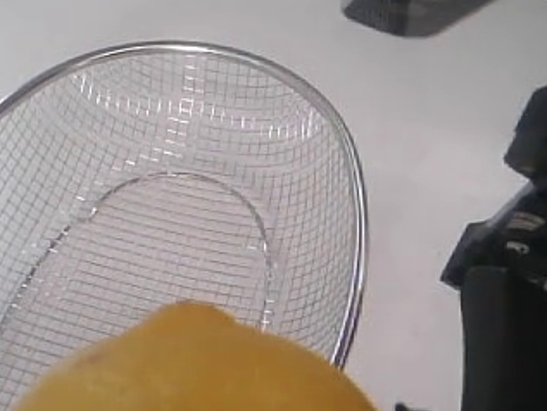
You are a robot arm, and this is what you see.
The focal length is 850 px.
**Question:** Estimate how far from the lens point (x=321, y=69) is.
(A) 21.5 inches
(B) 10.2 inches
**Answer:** (A)

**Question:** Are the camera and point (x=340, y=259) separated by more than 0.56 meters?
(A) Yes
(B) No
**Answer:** (B)

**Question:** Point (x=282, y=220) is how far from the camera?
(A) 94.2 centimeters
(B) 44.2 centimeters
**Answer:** (B)

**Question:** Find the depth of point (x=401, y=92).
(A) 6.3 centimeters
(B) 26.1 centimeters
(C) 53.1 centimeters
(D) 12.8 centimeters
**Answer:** (C)

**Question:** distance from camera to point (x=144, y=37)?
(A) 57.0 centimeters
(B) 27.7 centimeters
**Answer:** (A)

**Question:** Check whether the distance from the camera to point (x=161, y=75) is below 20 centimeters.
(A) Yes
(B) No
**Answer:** (B)

